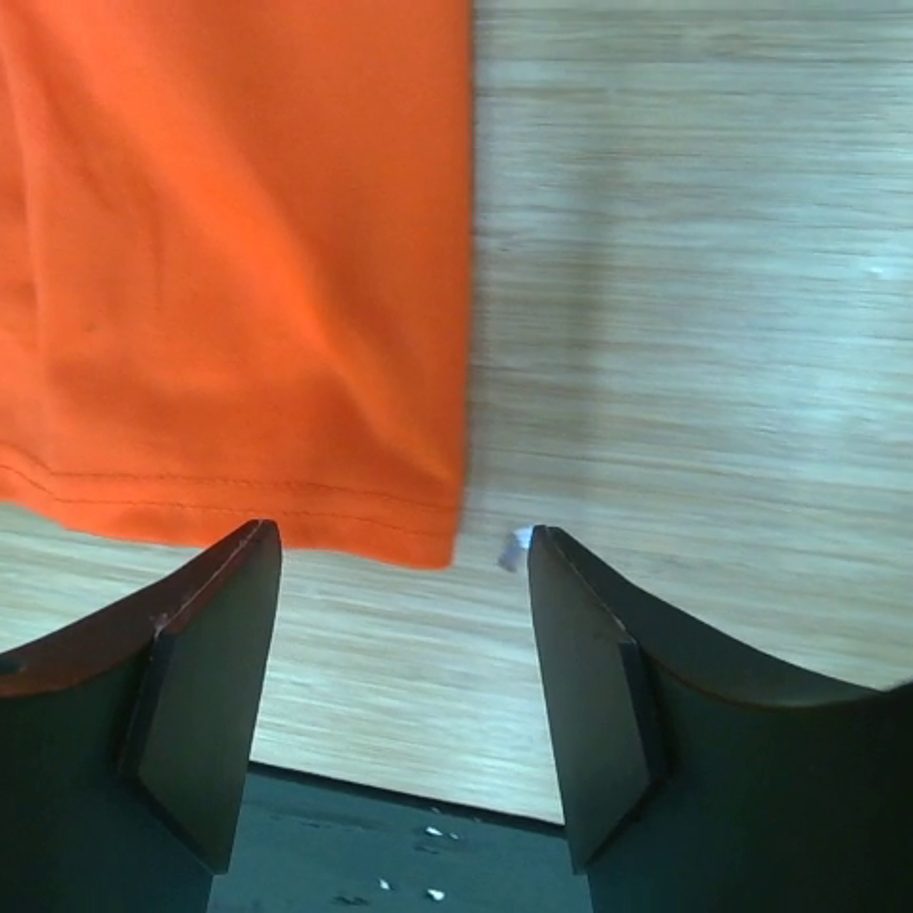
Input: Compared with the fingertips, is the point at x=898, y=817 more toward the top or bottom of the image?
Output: bottom
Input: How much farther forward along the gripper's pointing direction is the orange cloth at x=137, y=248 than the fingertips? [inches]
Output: 2.3
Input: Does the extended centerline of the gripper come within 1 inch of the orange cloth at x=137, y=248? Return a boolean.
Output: false
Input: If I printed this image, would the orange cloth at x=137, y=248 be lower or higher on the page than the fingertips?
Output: higher
